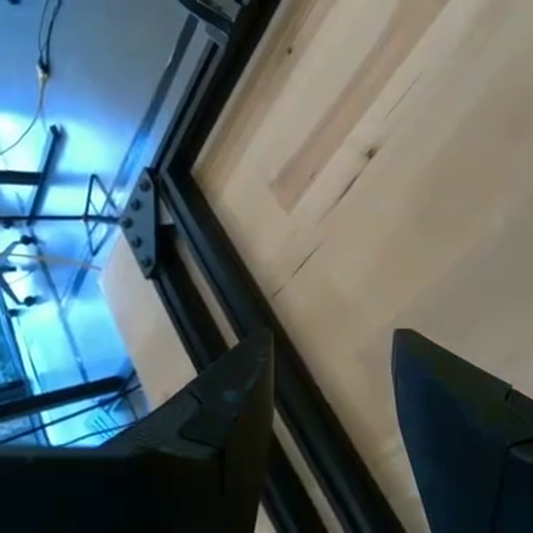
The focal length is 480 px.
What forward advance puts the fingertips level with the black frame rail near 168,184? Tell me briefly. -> 24.9 cm from the fingertips.
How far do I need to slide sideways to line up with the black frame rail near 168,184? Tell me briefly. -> Roughly 10.2 cm left.
